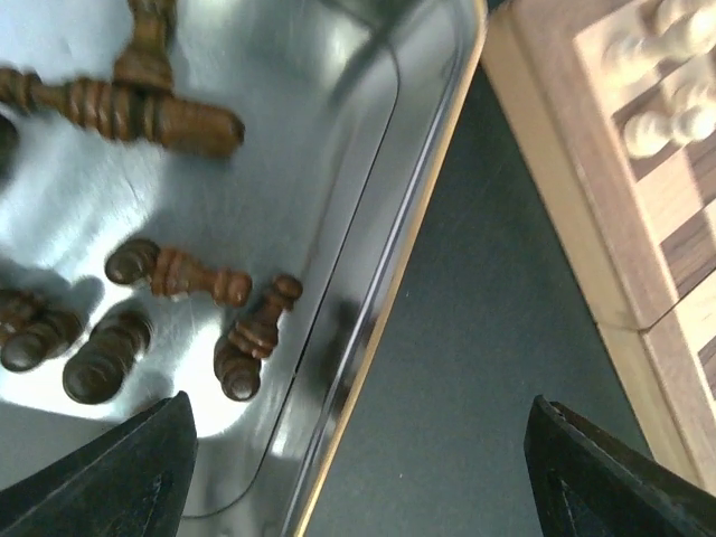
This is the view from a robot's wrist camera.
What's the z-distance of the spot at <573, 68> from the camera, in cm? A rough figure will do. 16 cm
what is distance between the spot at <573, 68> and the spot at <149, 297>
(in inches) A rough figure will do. 7 in
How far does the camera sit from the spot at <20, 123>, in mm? 122 mm
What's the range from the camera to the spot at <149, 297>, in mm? 138 mm
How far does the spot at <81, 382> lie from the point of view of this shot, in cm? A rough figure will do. 10 cm
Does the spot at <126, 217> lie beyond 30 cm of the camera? no
